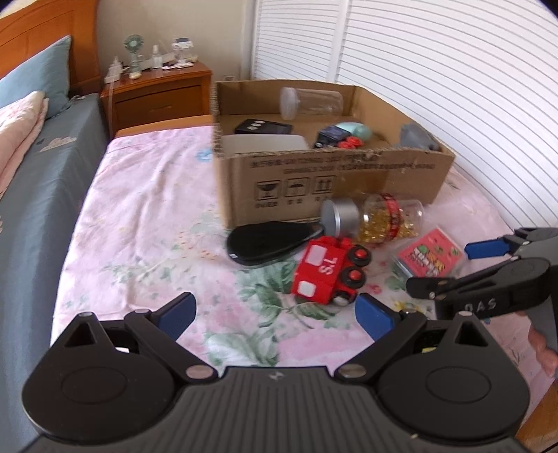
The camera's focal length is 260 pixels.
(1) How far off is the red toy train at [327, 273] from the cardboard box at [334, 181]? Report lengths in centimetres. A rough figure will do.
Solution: roughly 8 centimetres
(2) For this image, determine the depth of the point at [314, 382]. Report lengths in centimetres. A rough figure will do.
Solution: roughly 6 centimetres
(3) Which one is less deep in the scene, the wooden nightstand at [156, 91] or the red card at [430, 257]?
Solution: the red card
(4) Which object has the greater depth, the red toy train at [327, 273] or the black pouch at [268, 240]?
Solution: the black pouch
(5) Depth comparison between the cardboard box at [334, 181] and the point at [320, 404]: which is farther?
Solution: the cardboard box at [334, 181]
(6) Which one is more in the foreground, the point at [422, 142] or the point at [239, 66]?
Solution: the point at [422, 142]
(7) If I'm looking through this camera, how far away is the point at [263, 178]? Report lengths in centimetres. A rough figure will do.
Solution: roughly 20 centimetres
